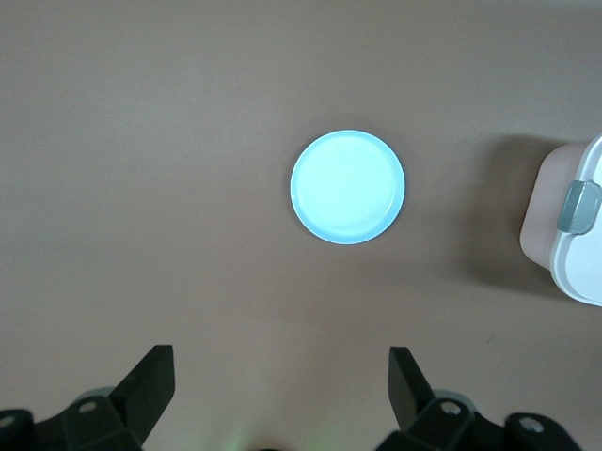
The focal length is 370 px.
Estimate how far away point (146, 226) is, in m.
0.639
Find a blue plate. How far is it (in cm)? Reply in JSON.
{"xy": [348, 180], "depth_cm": 60.4}
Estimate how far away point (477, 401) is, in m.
0.671
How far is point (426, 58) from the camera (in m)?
0.569
